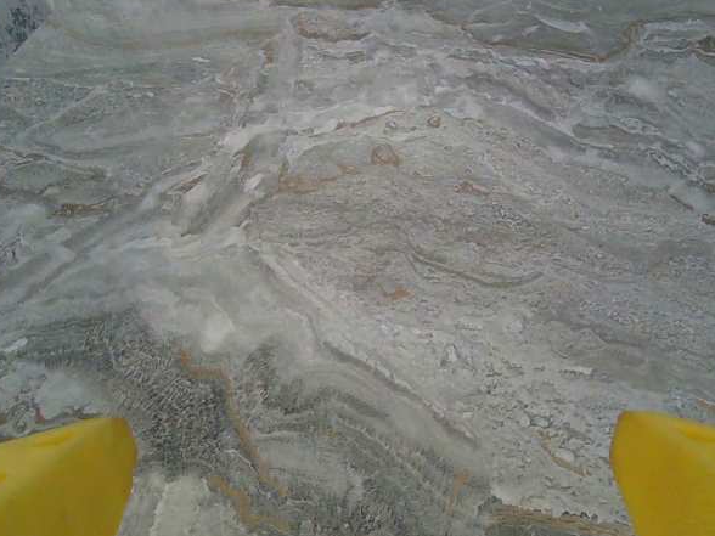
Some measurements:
### Checking: how far is the surface at x=146, y=240 from my camera right now? In cm, please.
19.9 cm

### which one closer to camera, the surface at x=79, y=247 or the surface at x=585, y=16?
the surface at x=79, y=247

### What is the distance between the surface at x=403, y=109 and the surface at x=79, y=247, measured point to point? In cm, please.
16.2 cm

### Would you say the surface at x=360, y=382 sits under 8 cm away from the camera?
no

### hey which is further back, the surface at x=490, y=449 or the surface at x=460, y=66
the surface at x=460, y=66

### camera to the surface at x=403, y=109 distance pls
In cm, please.
24.0 cm

